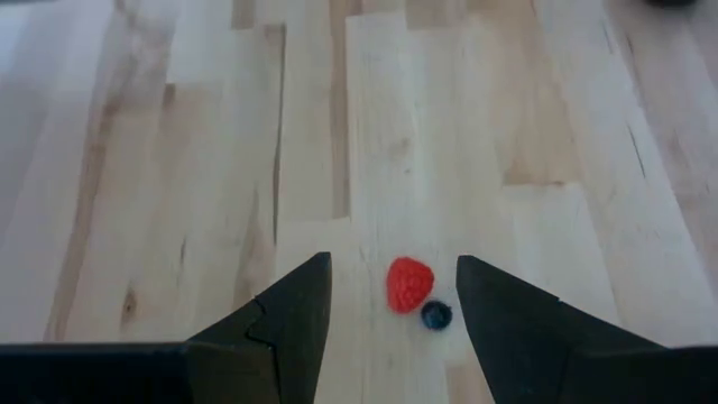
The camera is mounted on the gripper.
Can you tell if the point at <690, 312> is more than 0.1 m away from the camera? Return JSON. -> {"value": true}
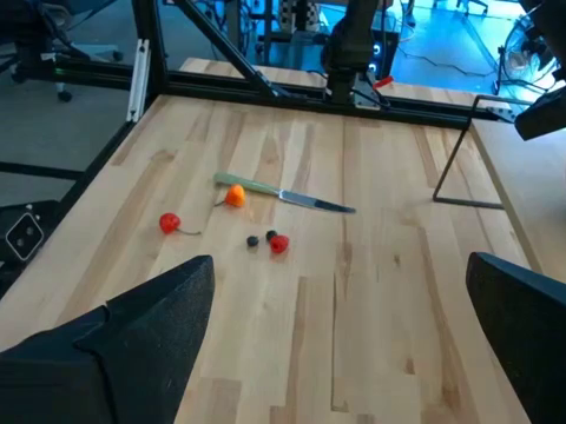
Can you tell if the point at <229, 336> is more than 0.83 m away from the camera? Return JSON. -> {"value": false}
